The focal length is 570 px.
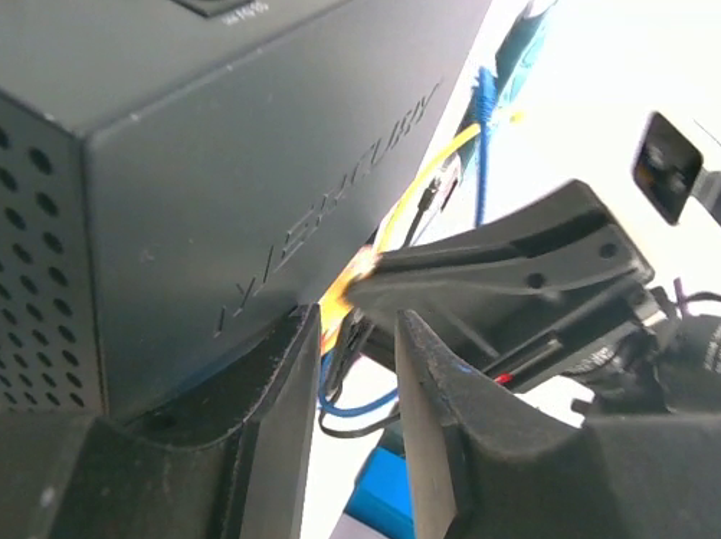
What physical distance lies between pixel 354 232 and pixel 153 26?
0.112 m

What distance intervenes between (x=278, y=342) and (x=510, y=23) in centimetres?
42.4

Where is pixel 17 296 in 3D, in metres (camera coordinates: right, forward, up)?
(-0.041, 0.067, -0.003)

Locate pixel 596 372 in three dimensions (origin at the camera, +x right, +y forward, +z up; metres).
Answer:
(0.122, 0.293, -0.054)

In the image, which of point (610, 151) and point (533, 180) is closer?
point (610, 151)

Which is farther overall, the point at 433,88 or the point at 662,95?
the point at 662,95

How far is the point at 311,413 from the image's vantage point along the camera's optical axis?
12.9 cm

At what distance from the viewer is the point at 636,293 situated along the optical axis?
24.5 centimetres

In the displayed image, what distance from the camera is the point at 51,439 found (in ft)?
0.108

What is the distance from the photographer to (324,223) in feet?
0.434

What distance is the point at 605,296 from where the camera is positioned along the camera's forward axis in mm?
245

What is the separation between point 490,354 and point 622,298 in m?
0.064

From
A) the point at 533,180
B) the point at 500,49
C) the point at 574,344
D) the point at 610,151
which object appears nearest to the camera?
the point at 574,344

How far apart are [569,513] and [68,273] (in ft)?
0.173

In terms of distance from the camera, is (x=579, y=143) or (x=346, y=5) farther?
(x=579, y=143)

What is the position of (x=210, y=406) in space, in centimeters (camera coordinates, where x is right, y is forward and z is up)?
(-2.1, 8.0, -1.9)

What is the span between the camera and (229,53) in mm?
61

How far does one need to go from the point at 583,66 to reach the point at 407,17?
1.923ft

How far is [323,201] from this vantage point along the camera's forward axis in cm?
12.2

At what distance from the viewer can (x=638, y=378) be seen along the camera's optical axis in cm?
30.9

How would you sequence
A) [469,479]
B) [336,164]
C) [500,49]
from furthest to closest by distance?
[500,49] → [336,164] → [469,479]

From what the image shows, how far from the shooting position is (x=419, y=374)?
9.6 cm

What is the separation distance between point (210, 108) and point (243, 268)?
0.042 m
